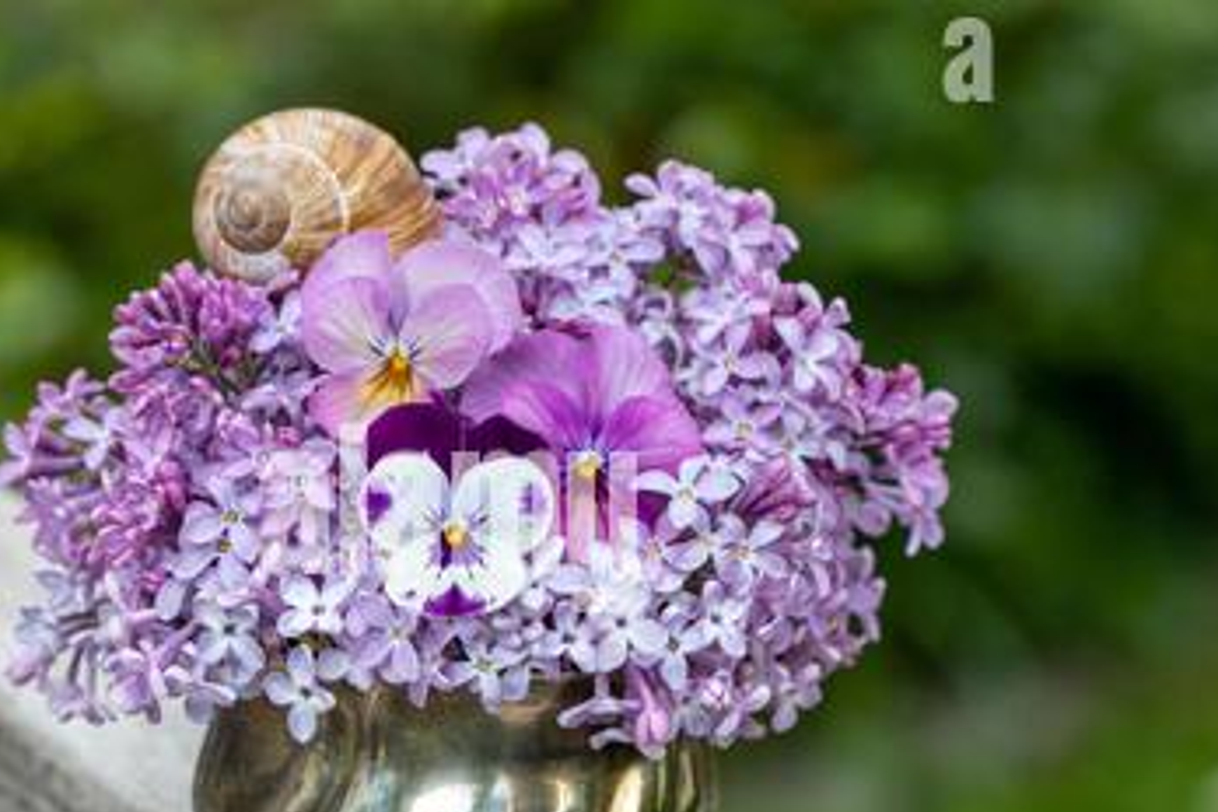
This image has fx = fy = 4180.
How wide is the purple viola flower located at (589, 404), so I know how far to open the claw?
Answer: Looks like 4.0 cm.
Estimate how far from the lens the flower arrangement is.
Answer: That's 71.6 cm.
In this picture, how far from the camera is the purple viola flower located at (589, 404)?
Answer: That's 72.4 cm.
